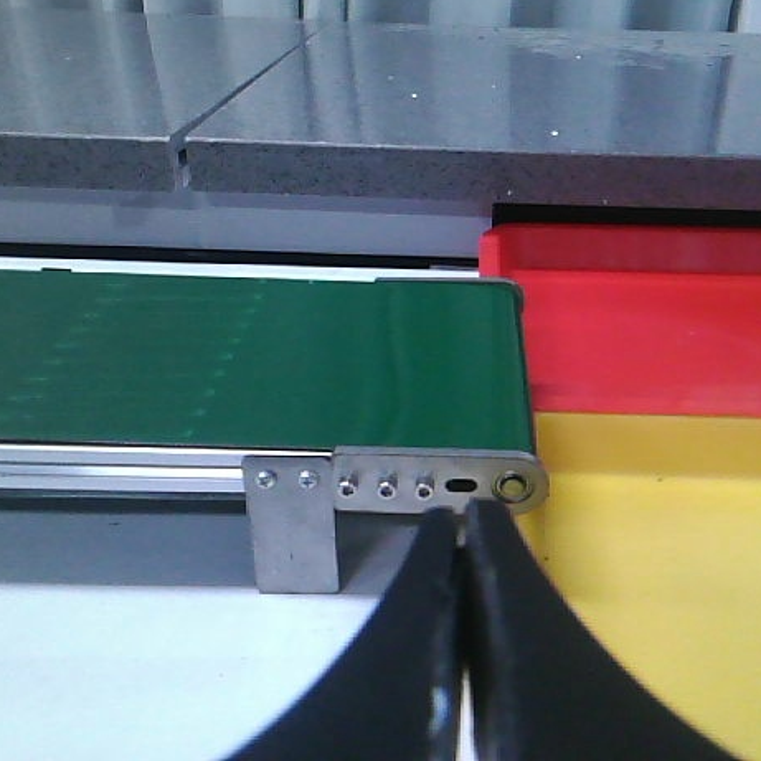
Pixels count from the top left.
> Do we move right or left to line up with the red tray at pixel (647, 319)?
Right
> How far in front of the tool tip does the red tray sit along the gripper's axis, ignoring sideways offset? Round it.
42 centimeters
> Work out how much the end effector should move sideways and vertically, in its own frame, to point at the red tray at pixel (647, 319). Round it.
Right: 12 centimeters / down: 10 centimeters
